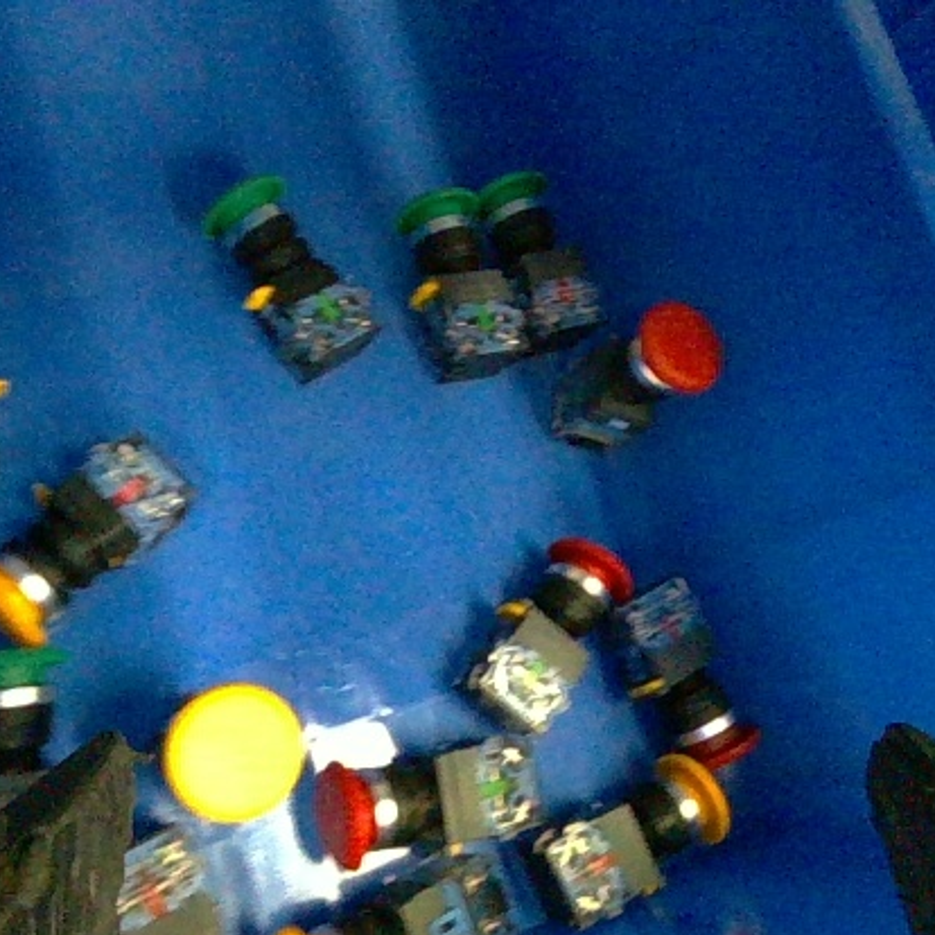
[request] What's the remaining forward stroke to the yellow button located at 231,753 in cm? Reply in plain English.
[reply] The gripper's remaining advance to be level with the yellow button located at 231,753 is 12.3cm.
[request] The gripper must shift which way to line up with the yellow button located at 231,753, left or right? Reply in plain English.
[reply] The yellow button located at 231,753 is positioned to the gripper's left.
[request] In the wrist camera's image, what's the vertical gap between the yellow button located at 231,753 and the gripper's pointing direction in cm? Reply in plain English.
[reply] Looking through the wrist camera, the vertical separation between the gripper's forward line and the yellow button located at 231,753 is 11.4cm down.
